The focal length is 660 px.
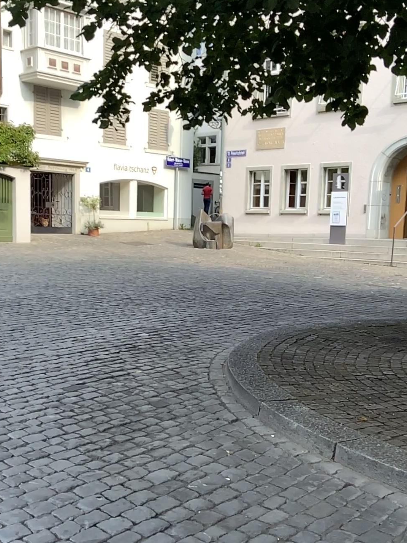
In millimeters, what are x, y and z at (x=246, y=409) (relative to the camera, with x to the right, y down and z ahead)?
(299, 958, 4540)

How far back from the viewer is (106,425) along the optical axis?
4242mm

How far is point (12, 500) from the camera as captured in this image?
3115 millimetres

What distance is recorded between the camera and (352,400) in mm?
4555

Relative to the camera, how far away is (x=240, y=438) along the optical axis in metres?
4.08

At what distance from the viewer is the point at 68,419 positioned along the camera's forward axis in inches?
171

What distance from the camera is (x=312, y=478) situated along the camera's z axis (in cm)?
346

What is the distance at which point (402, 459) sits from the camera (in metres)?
3.53

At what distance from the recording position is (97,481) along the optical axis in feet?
11.1

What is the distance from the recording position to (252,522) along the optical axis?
9.74 ft
